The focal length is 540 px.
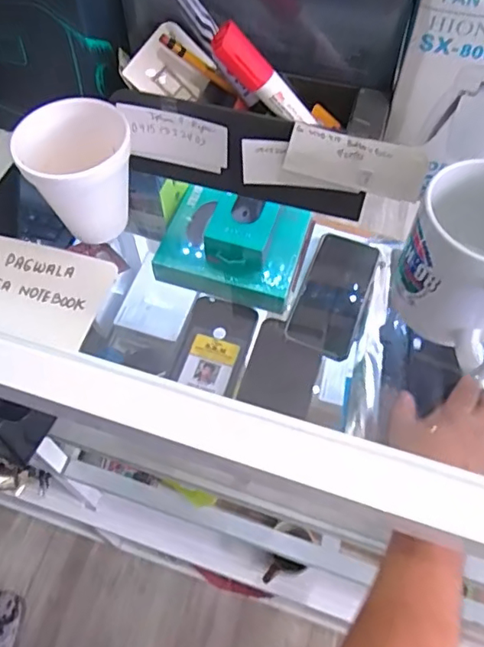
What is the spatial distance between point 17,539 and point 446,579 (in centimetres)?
112.1

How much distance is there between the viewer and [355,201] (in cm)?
40.3

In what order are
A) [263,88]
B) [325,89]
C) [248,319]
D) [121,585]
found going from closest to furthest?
[263,88]
[325,89]
[248,319]
[121,585]

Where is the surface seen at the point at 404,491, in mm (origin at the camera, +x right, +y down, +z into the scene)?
(94, 95, 334)

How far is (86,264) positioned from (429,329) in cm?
25.2

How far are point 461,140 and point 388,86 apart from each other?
0.206 feet

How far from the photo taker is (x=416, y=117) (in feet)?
1.178

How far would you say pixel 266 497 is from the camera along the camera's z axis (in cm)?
58.0

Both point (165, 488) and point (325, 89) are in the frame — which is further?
point (165, 488)

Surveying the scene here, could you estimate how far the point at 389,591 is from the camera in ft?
1.336

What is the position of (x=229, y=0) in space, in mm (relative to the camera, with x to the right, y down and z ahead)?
(-9, -221, 345)

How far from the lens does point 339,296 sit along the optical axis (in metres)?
0.837

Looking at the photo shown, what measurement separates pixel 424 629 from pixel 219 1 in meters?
0.435

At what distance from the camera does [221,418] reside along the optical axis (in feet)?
1.167

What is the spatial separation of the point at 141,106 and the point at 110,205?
77 millimetres

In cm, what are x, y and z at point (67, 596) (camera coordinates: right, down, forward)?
(-37.3, 57.1, 123.7)

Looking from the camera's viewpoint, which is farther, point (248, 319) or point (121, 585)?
point (121, 585)

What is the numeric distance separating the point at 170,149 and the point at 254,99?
0.270 feet

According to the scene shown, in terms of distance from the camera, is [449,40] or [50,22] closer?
[449,40]

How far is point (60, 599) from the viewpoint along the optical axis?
4.045 feet

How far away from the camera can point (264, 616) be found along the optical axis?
47.83 inches

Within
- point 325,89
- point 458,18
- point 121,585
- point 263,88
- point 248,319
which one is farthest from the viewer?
point 121,585

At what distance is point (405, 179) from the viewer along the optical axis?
358 millimetres
